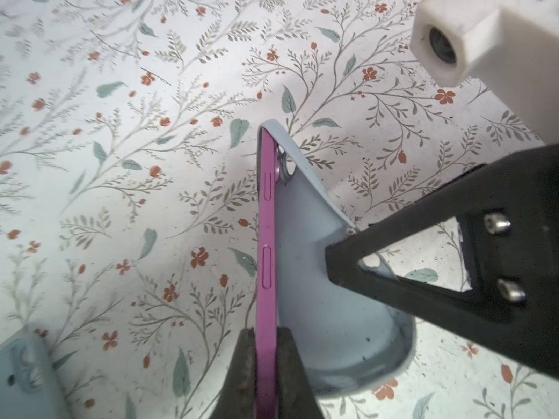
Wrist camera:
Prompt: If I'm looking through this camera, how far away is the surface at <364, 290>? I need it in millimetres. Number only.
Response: 109

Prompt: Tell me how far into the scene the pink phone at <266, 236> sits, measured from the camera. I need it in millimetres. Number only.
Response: 104

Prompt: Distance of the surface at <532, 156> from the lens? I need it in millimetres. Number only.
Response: 77

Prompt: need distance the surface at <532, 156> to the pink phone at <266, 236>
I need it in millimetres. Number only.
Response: 92

